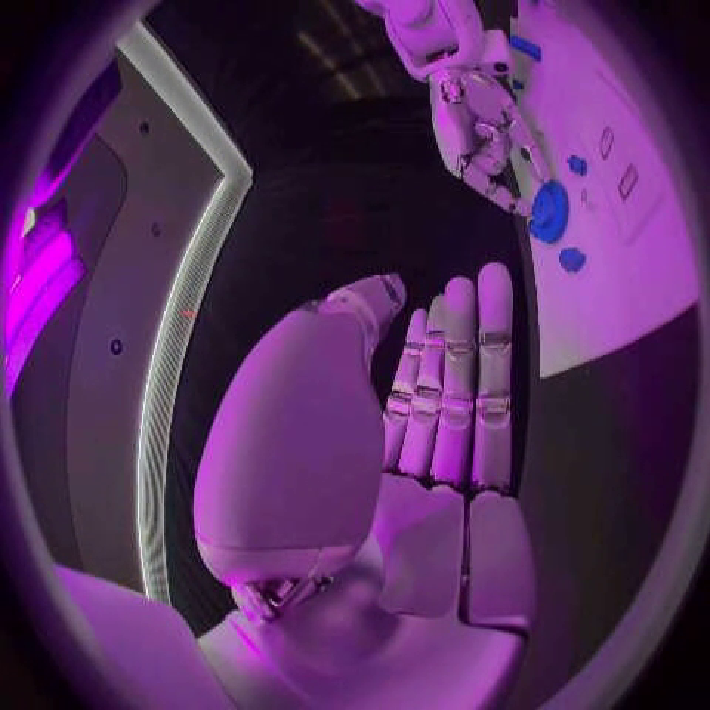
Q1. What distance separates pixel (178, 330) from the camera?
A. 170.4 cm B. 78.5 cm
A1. B.

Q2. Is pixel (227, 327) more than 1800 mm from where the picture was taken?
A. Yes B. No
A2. B.

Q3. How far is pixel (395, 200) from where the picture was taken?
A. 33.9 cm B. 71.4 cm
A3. B.

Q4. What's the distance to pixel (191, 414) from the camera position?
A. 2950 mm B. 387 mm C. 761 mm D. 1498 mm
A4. C.

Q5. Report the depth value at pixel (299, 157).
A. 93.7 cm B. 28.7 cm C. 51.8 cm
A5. A.

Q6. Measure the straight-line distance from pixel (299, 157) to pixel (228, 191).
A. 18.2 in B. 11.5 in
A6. A.

